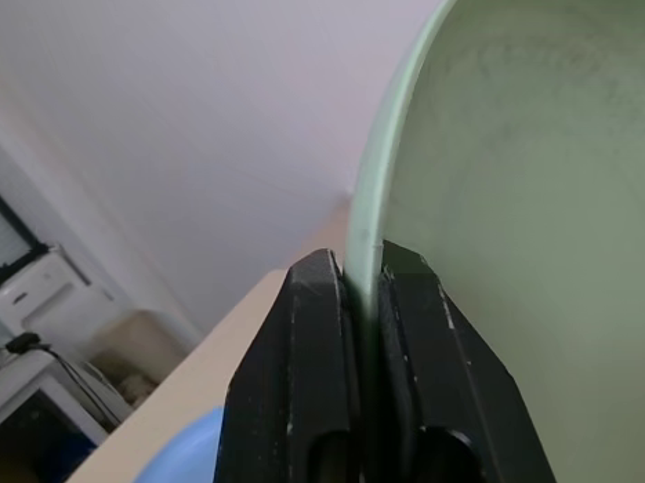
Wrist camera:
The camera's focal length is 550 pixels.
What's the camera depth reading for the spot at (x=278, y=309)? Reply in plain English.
The camera is 7.4 centimeters from the spot at (x=278, y=309).

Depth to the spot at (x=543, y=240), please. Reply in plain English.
That's 14.9 centimeters.

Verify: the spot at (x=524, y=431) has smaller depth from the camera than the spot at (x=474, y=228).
Yes

